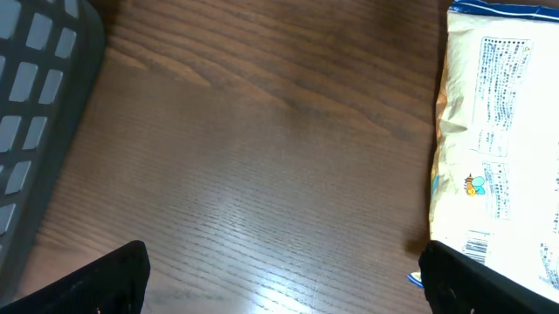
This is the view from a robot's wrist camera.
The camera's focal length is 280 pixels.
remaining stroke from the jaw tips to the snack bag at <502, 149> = 113 mm
